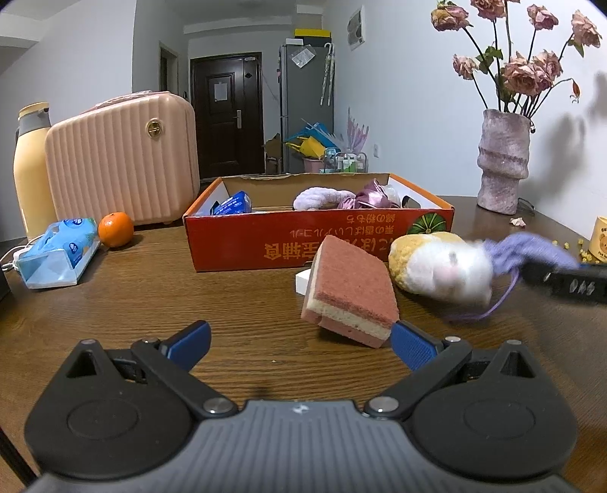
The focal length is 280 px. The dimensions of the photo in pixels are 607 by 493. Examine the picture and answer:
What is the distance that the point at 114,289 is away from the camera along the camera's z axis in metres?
0.289

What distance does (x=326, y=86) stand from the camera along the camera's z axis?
8.653ft

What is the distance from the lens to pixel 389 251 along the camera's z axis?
0.336 meters

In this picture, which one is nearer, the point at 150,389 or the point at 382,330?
the point at 150,389

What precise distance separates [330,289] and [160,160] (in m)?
0.376

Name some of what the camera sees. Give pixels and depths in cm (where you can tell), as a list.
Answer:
- yellow flask (32, 167)
- red cardboard box (265, 242): 31.5 cm
- pink ribbed case (121, 167): 39.8 cm
- pink sponge (350, 290): 20.6 cm
- blue tissue pack (61, 250): 26.6 cm

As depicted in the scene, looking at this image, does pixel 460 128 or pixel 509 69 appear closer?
pixel 509 69

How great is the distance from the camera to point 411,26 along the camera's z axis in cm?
104.4

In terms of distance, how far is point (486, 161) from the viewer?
531 millimetres

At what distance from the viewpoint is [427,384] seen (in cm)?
6.7

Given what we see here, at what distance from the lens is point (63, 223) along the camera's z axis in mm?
322

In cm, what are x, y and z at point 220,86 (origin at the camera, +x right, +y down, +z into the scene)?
(-131.9, -270.0, 389.7)

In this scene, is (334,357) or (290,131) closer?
(334,357)

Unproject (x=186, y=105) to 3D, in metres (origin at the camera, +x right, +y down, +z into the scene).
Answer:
(-0.206, -0.261, 0.423)

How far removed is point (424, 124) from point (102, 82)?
9.055 ft

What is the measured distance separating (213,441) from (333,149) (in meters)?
2.420

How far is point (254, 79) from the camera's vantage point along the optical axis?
12.871 ft

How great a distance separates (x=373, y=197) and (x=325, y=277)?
0.183 metres
